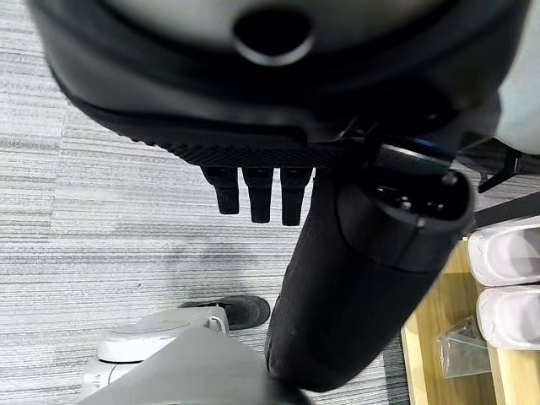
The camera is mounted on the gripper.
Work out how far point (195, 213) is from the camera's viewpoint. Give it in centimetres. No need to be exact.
Estimated at 55 centimetres.
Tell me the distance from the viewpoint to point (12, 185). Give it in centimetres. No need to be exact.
Somewhere near 48 centimetres.
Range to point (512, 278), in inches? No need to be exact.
Maybe 13 inches.
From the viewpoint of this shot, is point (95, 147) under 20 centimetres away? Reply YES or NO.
NO
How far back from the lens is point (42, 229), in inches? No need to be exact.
Maybe 19 inches.
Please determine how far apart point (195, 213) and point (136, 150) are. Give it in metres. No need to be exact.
roughly 0.18 metres
